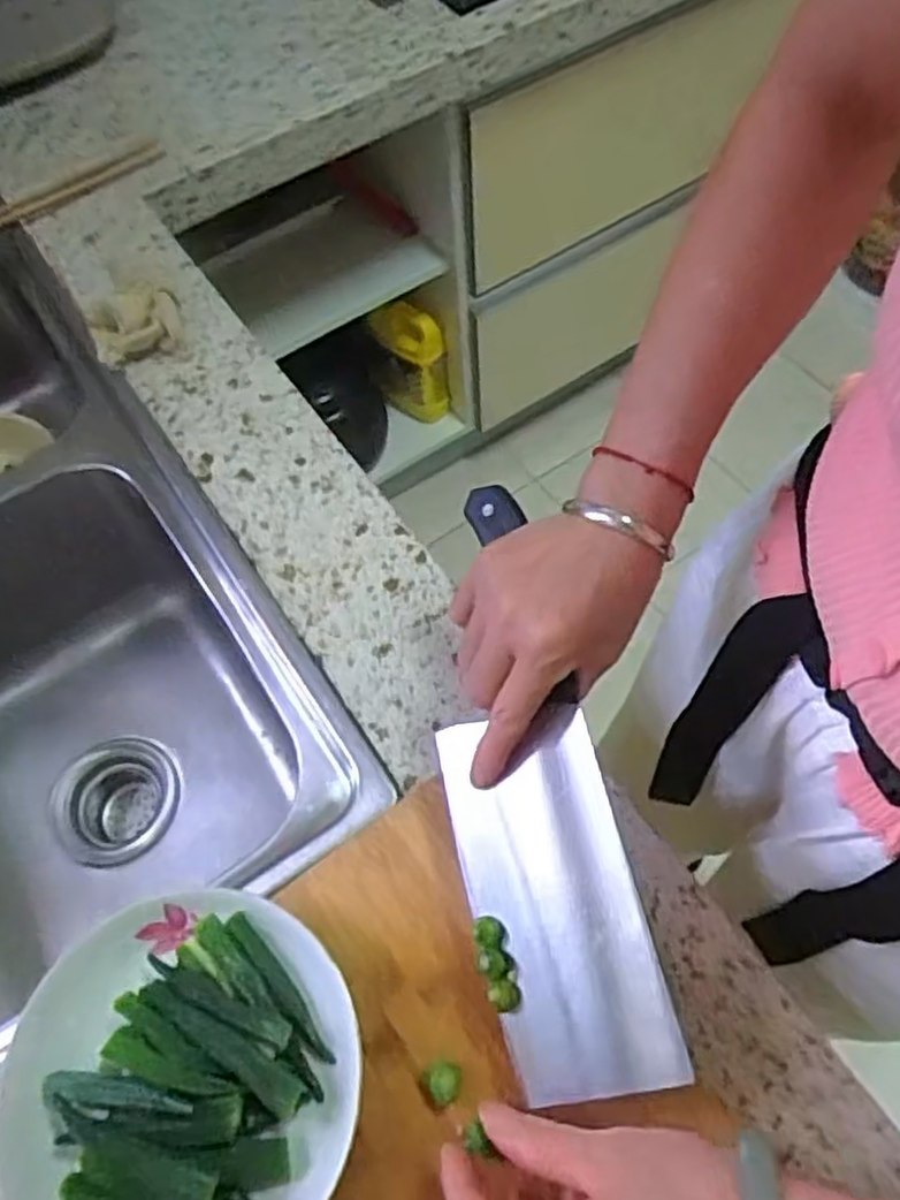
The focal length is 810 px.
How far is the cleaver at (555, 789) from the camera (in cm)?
40.9
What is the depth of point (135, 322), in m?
0.65
